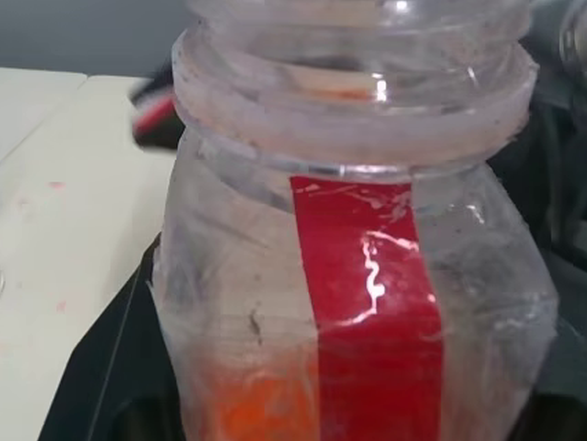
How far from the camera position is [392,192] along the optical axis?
0.203ft

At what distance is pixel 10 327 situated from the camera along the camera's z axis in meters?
0.295

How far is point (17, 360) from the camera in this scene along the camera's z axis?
0.913 feet

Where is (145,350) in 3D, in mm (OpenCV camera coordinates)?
(-18, 16, 65)

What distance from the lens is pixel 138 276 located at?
0.074 metres

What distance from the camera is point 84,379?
0.063 m

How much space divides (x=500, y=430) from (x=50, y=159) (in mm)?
454

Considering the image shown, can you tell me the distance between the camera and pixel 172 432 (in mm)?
64

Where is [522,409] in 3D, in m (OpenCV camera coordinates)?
(0.026, 0.022, 0.065)

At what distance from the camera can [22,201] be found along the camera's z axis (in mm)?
397

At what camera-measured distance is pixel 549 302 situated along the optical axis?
0.214 ft

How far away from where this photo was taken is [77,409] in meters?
0.059

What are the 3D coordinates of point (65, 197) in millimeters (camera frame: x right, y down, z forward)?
(-173, -17, 404)
